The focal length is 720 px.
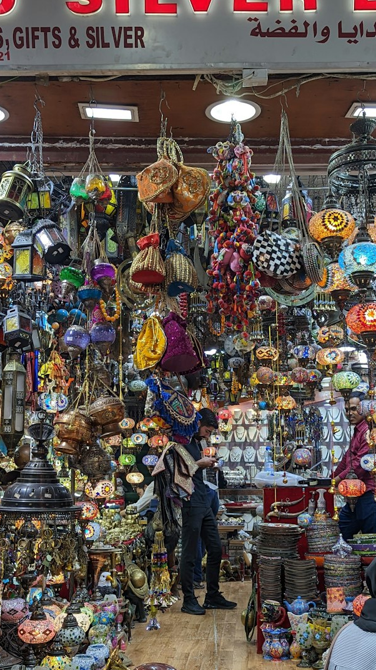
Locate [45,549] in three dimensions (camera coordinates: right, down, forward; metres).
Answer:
(-0.59, 0.89, 2.95)

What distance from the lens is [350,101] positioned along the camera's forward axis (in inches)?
118

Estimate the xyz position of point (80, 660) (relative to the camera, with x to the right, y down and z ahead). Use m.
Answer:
(-0.52, 1.55, 3.35)

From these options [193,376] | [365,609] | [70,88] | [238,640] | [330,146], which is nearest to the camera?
[365,609]

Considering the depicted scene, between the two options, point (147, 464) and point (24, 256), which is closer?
point (24, 256)

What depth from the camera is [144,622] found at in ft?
20.0

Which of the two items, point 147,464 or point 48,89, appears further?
point 147,464

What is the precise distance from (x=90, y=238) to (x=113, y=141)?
0.46 metres

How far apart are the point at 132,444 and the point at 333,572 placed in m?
1.91

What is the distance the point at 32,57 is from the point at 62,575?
8.90 feet

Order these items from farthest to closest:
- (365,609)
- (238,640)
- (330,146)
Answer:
(238,640)
(330,146)
(365,609)

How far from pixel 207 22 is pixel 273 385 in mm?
4760

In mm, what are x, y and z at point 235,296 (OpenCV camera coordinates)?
(196, -157, 3004)

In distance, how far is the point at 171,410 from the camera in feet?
13.7

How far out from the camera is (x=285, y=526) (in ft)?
16.9

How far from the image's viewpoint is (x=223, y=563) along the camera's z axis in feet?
28.5

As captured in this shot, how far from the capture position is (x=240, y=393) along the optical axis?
7.68 m

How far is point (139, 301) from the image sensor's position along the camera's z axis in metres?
3.65

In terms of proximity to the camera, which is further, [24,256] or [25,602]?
[25,602]

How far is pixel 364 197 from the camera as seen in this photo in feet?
10.1

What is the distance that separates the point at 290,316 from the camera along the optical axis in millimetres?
5672

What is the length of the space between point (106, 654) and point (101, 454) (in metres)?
1.00

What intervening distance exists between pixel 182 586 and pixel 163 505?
1.26m
